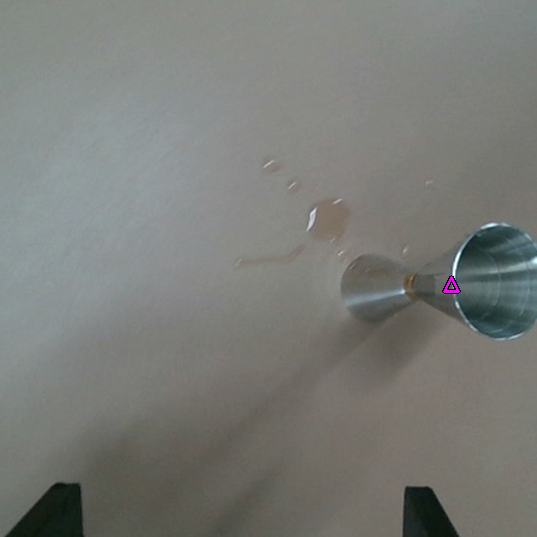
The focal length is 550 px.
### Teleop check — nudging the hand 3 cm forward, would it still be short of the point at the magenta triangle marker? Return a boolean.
true

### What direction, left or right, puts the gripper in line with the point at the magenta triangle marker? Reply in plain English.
Confirmed: right.

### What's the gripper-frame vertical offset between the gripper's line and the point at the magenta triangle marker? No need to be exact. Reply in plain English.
Should be 6 cm up.

